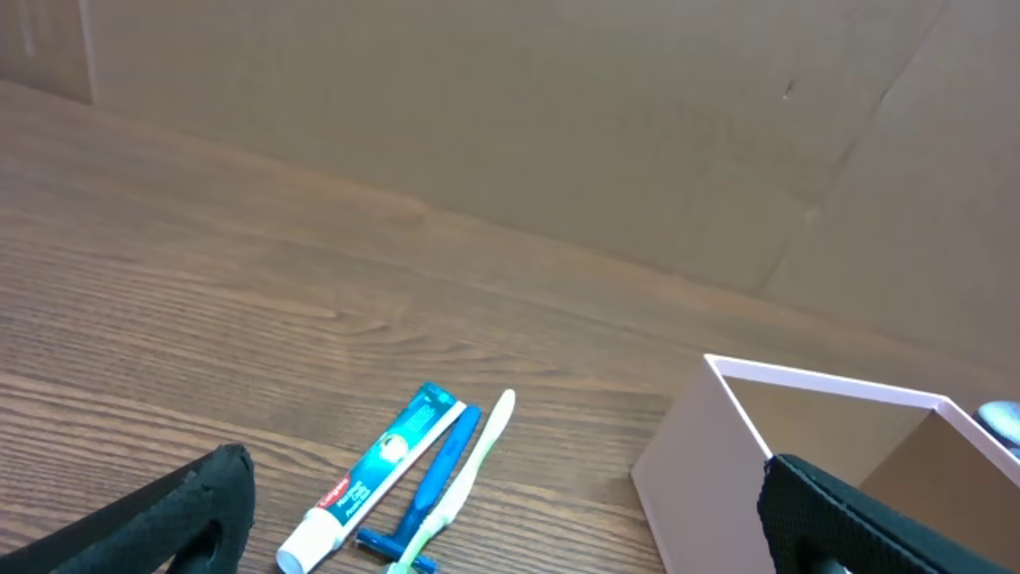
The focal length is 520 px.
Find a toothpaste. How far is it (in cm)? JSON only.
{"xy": [434, 408], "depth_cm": 31.8}
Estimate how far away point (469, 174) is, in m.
0.584
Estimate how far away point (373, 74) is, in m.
0.530
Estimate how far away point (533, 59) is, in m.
0.521
